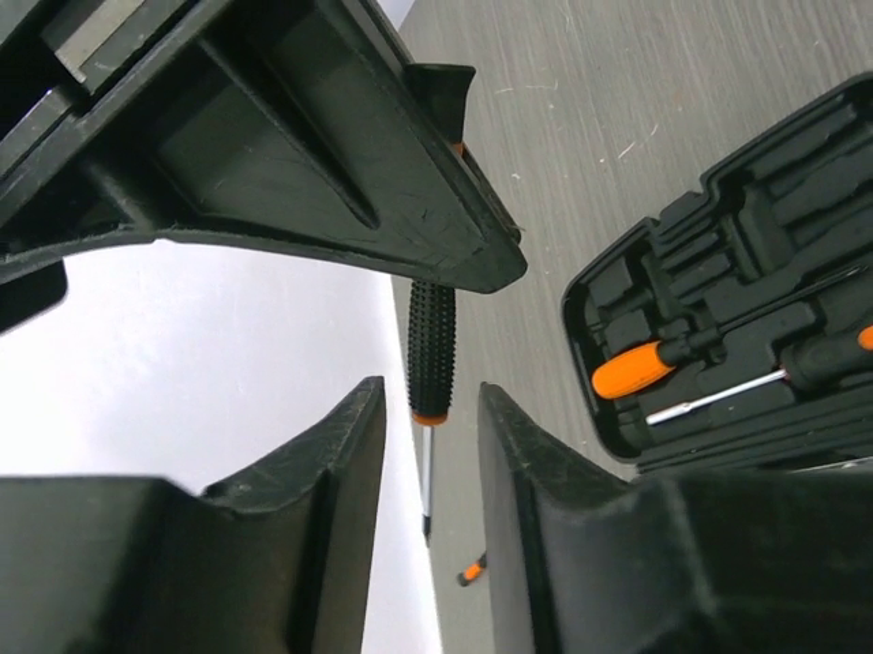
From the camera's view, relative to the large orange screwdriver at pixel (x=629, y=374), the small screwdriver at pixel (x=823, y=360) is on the right.
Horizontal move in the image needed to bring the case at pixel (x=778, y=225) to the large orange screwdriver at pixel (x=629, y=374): left.
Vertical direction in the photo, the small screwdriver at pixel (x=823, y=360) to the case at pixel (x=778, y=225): up.
